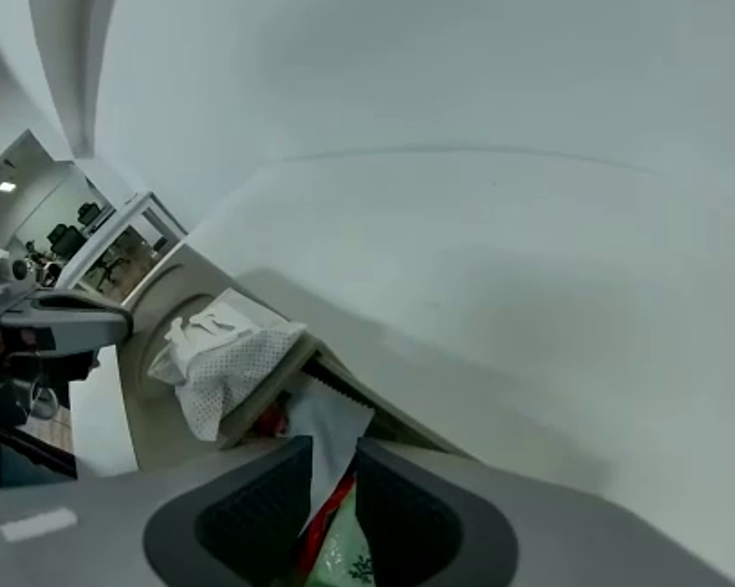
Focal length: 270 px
**Question:** How much farther away does pixel <176, 82> sit than the white dotted packet @ <226, 362>, in cm?
**Answer:** About 39.5 cm

**Question:** How much farther away does pixel <228, 94> sit than pixel <96, 382>, in cm?
**Answer:** About 17.9 cm

**Question:** How much farther away does pixel <177, 136> sit than pixel <412, 320>, in cm?
**Answer:** About 51.3 cm

**Question:** Please report the distance between the lens and pixel <381, 186>. [cm]
**Answer:** About 32.9 cm

